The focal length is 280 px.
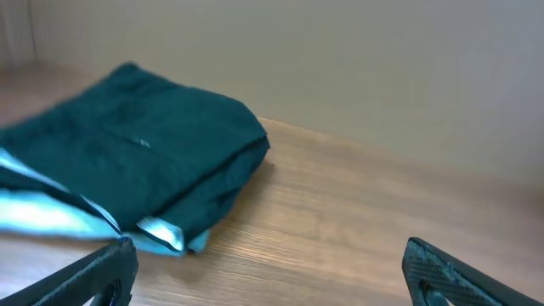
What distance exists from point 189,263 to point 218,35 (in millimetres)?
439

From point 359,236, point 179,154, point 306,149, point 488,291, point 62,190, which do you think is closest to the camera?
point 488,291

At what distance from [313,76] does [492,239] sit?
0.421 metres

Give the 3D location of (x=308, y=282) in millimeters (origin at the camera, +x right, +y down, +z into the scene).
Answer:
(37, 135, 289)

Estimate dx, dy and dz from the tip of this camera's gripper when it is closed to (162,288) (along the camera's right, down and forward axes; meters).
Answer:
(-0.098, 0.088, 0.152)

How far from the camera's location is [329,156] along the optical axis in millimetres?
538

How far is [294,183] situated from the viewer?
1.429 ft

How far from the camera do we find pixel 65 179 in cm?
24.7

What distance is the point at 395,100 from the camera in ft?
1.882

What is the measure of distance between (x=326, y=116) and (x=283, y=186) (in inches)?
9.94

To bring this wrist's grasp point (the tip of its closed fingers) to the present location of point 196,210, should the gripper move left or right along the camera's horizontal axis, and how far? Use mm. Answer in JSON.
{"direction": "left", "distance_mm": 71}

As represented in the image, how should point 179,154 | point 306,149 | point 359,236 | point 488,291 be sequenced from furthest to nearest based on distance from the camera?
point 306,149, point 359,236, point 179,154, point 488,291

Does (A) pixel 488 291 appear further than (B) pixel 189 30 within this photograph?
No

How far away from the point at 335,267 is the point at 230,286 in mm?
123

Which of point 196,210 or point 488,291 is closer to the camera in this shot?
point 488,291

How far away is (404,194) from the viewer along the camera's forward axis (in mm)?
485

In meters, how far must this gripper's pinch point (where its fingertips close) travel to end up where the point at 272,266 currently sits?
0.218

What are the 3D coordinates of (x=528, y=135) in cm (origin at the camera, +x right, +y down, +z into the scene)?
(54.5, -3.9, 58.2)

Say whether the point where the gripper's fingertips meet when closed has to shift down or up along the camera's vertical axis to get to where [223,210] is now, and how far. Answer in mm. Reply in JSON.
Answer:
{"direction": "down", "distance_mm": 25}

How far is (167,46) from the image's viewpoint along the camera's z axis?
56.7 centimetres

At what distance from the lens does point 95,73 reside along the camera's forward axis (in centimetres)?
61.0

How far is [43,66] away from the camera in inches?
22.61

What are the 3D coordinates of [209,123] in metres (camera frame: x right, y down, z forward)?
(-0.083, -0.040, 0.363)

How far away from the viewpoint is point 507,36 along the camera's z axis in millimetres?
493

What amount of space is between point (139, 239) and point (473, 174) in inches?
27.36

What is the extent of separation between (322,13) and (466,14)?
251mm

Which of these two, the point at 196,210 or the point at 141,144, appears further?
the point at 141,144
